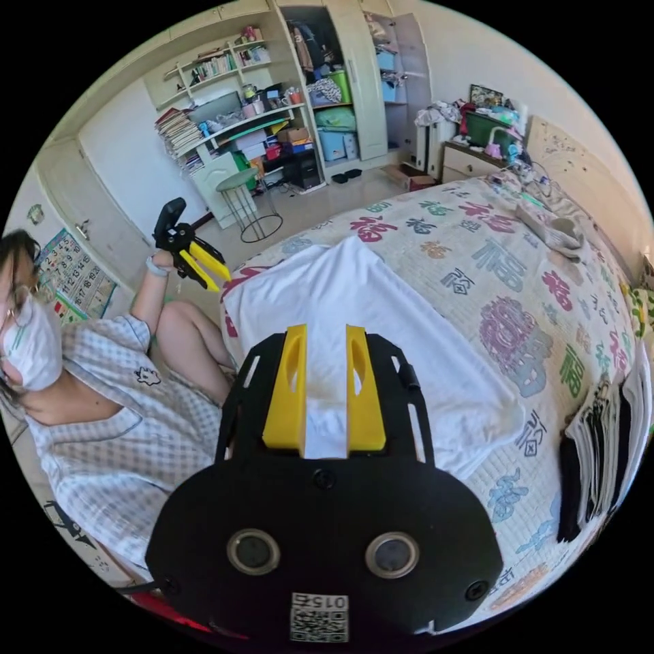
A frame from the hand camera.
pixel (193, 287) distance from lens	1083 mm
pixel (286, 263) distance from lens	367 mm
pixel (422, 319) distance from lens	274 mm
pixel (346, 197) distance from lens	1243 mm
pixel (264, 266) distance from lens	372 mm
